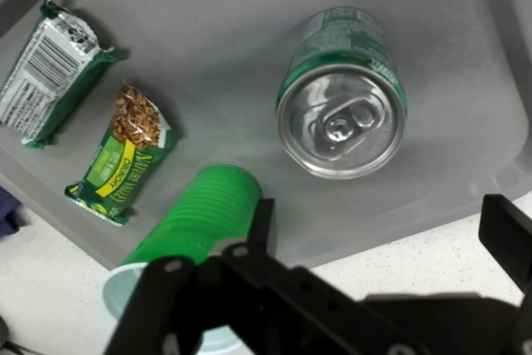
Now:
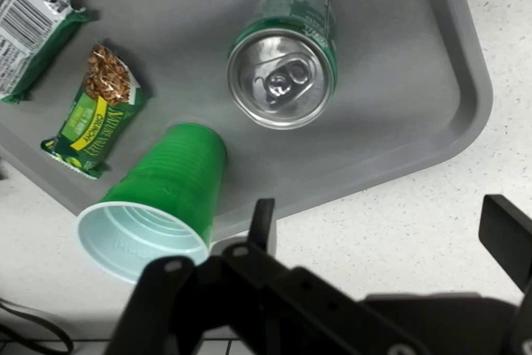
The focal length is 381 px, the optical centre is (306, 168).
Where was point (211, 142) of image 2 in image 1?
[245, 185]
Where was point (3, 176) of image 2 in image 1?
[26, 222]
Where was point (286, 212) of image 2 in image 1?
[327, 258]
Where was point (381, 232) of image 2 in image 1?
[431, 278]
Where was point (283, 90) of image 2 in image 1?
[344, 135]
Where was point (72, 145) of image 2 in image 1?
[98, 191]
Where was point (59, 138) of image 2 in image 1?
[84, 184]
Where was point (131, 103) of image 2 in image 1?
[161, 146]
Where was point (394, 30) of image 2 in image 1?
[453, 58]
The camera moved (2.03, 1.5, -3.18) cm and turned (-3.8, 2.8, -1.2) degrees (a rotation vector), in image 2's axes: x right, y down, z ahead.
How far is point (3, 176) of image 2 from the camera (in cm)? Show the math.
Match in image 1: (26, 222)
Lens distortion: small
With the camera's turn undone = (26, 222) rotated by (3.8, -2.8, 1.2) degrees = (-3, 192)
Shift in y = 192 - 176 = 16 px
Pixels from centre = 192 - 168 = 24 px
Depth = (focal length * move down - pixels from centre * move ahead) / shift = (381 * 1.5 - 24 * (-3.18)) / 16 = (571.5 - (-76.32)) / 16 = 647.82 / 16 = 40.5 cm
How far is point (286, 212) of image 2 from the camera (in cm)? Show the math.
Match in image 1: (327, 258)
Lens distortion: small
With the camera's turn undone = (327, 258) rotated by (3.8, -2.8, 1.2) degrees = (307, 232)
Shift in x = 307 - 286 = 21 px
Pixels from centre = 307 - 306 = 1 px
Depth = (focal length * move right - pixels from centre * move ahead) / shift = (381 * 2.03 - 1 * (-3.18)) / 21 = (773.43 - (-3.18)) / 21 = 776.61 / 21 = 37.0 cm
